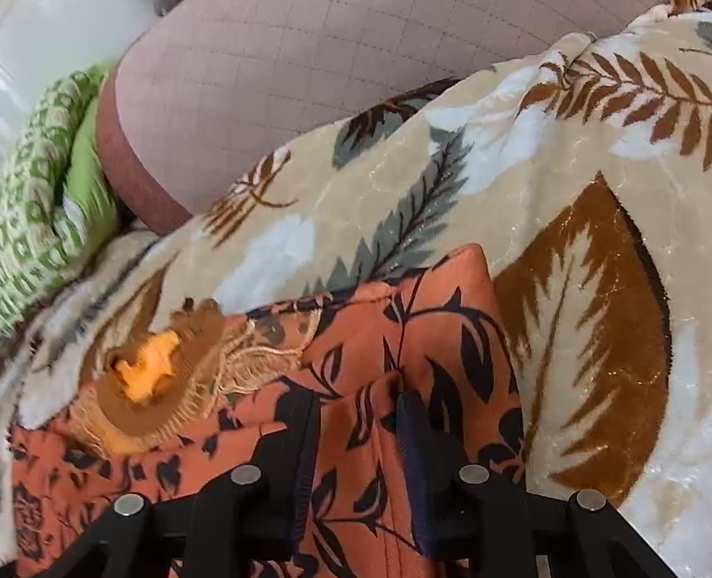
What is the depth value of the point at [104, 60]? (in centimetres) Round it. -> about 51 cm
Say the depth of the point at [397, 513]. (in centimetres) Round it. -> about 11 cm
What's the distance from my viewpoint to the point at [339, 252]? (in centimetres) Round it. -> about 23 cm
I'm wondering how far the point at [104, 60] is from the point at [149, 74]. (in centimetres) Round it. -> about 35 cm
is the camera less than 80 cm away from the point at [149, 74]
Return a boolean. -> true
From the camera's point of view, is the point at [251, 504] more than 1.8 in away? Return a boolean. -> true
